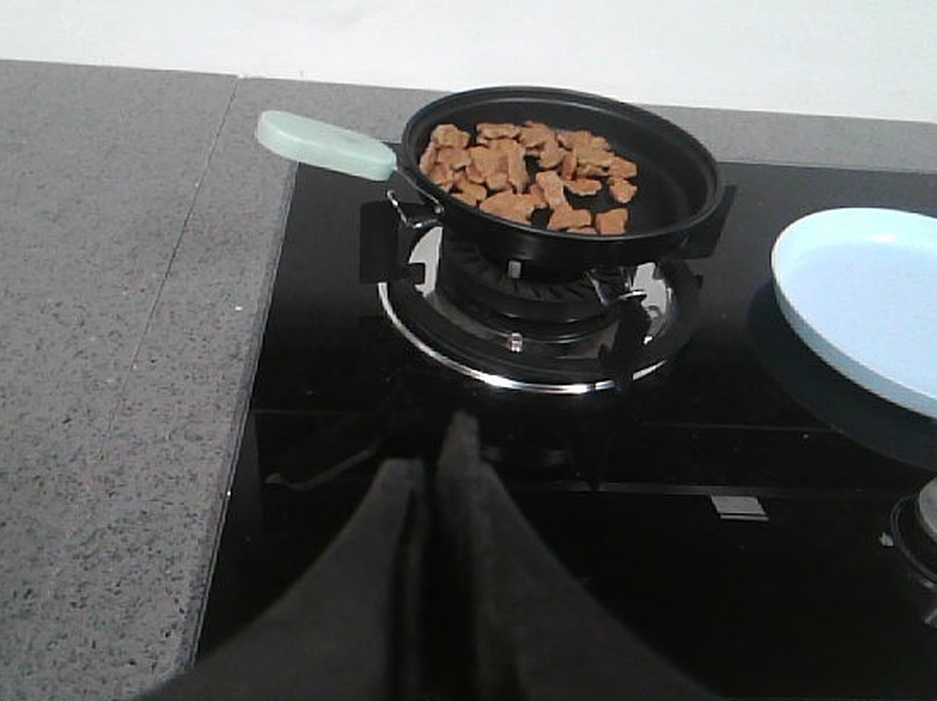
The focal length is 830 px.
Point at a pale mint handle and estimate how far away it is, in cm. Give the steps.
Pixel: (326, 140)
Edge pixels: (257, 127), (395, 165)
Apparent size = sqrt((395 - 257)**2 + (165 - 127)**2) = 143 px
Physical size ~ 6.3 cm
Distance from the camera = focal length * physical size / apparent size = 830 * 6.3 / 143 = 36.6 cm
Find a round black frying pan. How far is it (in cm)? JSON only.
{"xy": [555, 171], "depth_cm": 45.6}
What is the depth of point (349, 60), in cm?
67.2
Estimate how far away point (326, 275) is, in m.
0.481
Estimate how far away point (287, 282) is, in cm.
47.4
